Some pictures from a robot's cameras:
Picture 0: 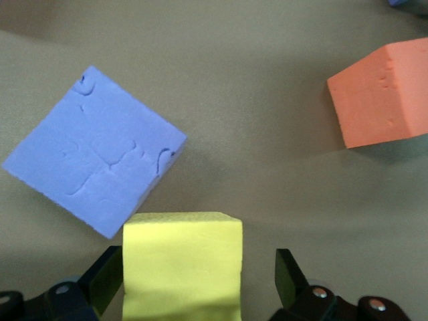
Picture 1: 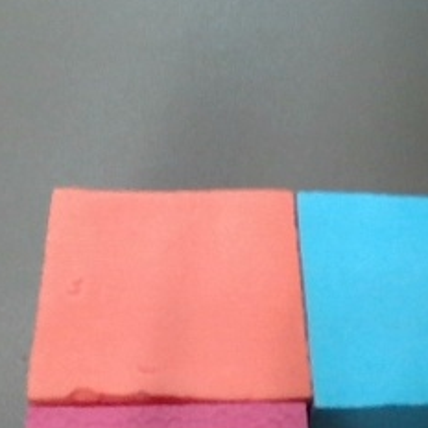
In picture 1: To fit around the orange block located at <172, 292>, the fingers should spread 6.1cm.
